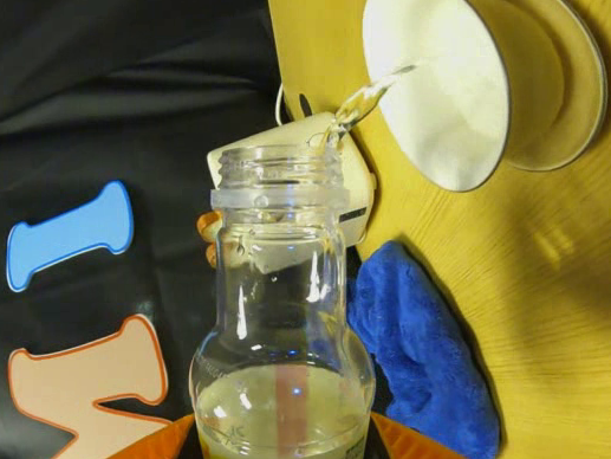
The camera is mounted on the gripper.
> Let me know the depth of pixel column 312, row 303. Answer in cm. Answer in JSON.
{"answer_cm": 10.0}
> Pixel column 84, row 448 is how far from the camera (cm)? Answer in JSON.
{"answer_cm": 38.0}
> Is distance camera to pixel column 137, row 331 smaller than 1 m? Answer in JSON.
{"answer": true}
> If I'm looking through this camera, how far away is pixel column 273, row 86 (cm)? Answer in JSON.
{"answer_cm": 69.1}
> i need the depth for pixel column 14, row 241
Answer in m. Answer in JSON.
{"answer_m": 0.557}
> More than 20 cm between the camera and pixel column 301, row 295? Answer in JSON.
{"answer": false}
